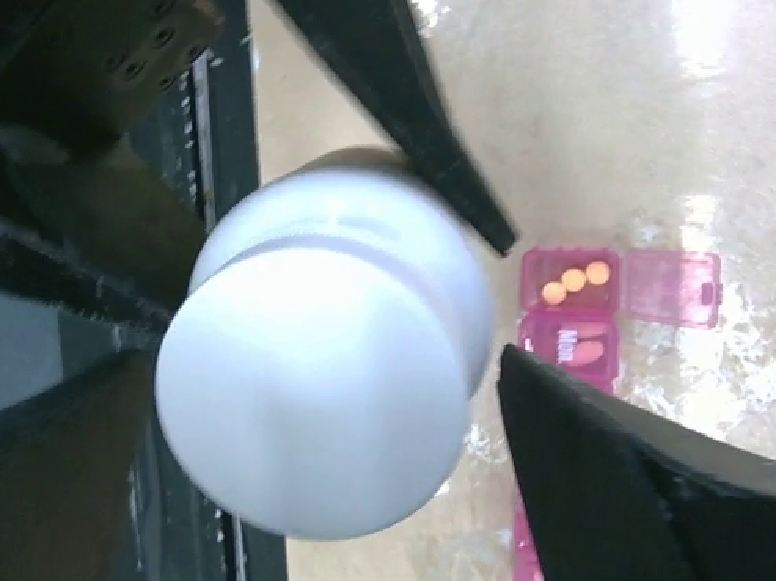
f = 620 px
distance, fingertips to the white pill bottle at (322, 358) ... 8 cm
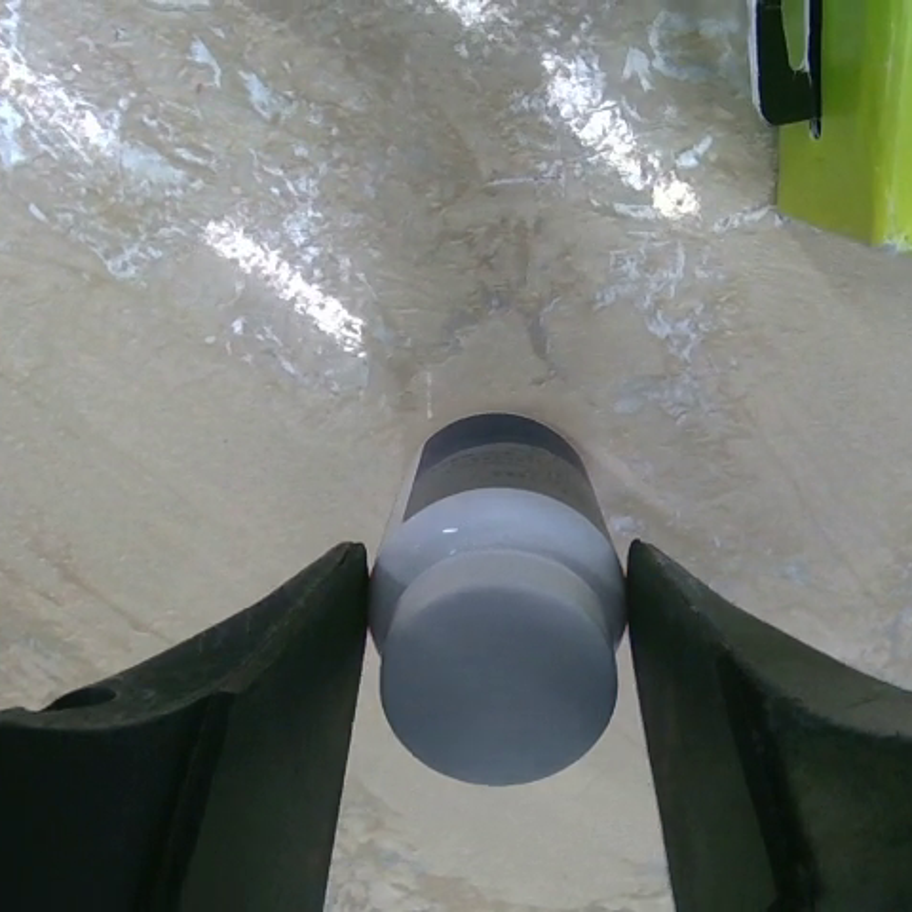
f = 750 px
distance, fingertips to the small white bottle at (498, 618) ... 3 cm
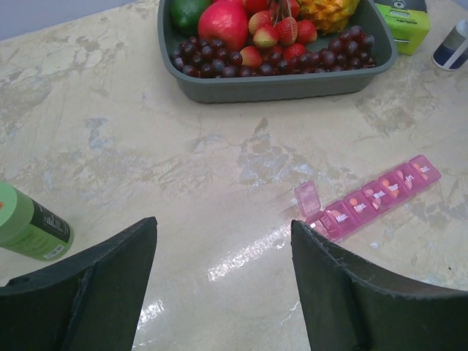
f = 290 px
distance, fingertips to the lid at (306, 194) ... 20 cm
